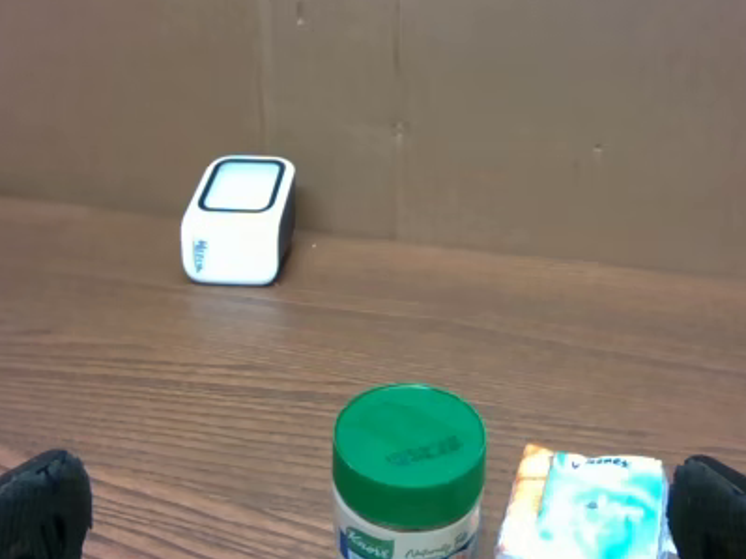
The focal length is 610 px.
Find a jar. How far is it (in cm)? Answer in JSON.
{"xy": [408, 487], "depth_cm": 23.5}
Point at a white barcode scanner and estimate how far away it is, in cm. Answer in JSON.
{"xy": [240, 223], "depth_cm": 53.8}
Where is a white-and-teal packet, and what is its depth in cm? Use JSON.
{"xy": [591, 524], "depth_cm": 25.0}
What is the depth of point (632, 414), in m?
0.40
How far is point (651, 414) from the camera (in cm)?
39.6
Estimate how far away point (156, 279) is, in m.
0.57
